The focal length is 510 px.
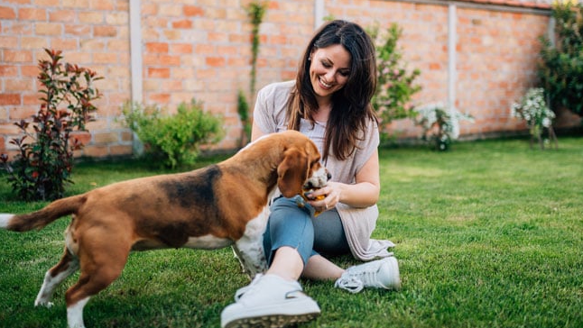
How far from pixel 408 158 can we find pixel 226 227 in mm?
7340

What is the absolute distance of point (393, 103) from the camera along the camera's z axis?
32.6 ft

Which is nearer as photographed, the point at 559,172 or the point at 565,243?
the point at 565,243

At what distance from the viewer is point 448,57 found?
11.7 meters

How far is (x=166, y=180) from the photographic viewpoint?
2648mm

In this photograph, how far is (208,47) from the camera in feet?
29.9

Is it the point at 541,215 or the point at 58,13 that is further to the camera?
the point at 58,13

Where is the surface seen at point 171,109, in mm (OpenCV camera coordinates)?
(-2074, -941, 8849)

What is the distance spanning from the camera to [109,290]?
10.0ft

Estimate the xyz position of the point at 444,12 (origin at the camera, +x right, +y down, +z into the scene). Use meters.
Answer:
(3.47, -3.45, 11.56)

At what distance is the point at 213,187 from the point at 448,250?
1.99 m

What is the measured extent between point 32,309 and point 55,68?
3823 mm

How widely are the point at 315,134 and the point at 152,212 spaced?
4.44ft

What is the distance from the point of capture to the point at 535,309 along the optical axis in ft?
8.73

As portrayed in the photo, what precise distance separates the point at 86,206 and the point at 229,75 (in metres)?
7.16

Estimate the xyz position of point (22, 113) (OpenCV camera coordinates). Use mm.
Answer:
(-4062, -770, 7779)

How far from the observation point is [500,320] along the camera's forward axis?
8.33ft

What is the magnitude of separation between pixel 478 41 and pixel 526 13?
5.87 feet

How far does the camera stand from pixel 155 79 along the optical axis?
28.6 ft

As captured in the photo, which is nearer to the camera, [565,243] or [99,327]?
[99,327]

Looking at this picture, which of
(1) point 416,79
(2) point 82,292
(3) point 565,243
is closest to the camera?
(2) point 82,292

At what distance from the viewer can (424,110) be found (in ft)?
34.8

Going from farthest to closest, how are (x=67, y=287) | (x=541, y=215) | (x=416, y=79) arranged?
1. (x=416, y=79)
2. (x=541, y=215)
3. (x=67, y=287)
